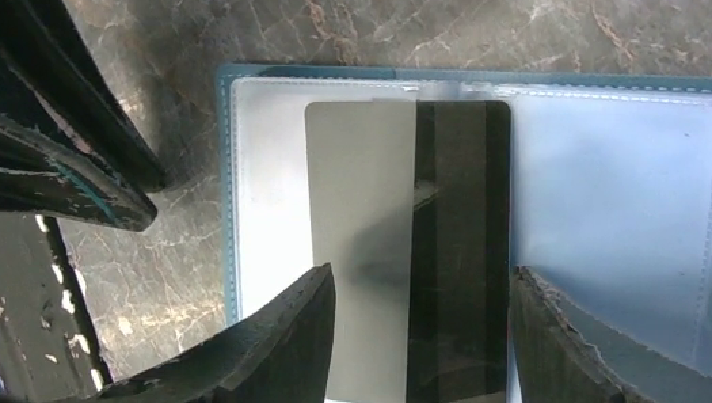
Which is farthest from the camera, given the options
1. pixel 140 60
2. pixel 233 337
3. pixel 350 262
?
pixel 140 60

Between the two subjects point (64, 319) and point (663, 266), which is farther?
point (64, 319)

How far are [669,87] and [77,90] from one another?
0.150 metres

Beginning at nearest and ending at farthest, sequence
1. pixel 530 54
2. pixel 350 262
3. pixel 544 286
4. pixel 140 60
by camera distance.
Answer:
pixel 544 286 → pixel 530 54 → pixel 350 262 → pixel 140 60

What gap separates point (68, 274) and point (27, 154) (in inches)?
3.63

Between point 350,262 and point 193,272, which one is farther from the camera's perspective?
point 193,272

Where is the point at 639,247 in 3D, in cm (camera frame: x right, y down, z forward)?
(6.9, 1.1, 13.5)

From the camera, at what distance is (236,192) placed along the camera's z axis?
18.7cm

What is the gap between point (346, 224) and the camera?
0.165m

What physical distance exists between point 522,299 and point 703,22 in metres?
0.075

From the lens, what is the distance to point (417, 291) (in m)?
0.158

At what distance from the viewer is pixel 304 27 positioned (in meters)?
0.172

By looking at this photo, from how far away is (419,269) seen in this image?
156 millimetres

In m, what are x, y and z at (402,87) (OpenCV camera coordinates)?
(0.013, -0.031, 0.158)

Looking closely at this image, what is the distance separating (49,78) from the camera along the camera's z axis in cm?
15.7

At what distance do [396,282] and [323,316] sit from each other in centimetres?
3.3

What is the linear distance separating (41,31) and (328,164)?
0.076 m

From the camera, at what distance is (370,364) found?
0.550ft

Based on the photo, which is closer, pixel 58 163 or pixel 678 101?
pixel 678 101

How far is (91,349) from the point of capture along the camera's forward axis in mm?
241

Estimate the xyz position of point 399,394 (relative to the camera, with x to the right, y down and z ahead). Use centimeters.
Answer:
(1.3, 5.5, 16.6)

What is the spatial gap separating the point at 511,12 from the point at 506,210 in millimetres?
50

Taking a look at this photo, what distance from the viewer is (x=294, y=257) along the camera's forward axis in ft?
0.585
